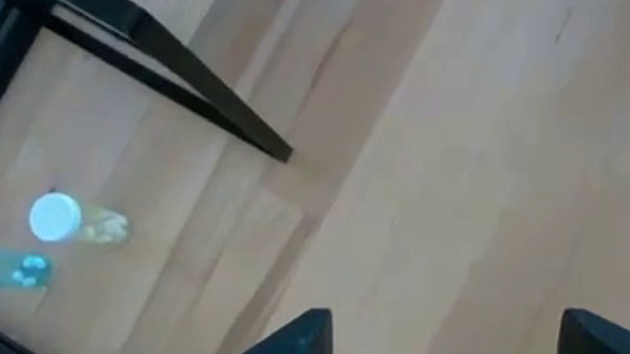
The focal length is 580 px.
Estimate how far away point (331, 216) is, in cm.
36.1
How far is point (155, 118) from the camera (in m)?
0.379
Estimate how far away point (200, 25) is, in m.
0.222
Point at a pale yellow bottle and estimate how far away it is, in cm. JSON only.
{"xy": [66, 219], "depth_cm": 31.0}
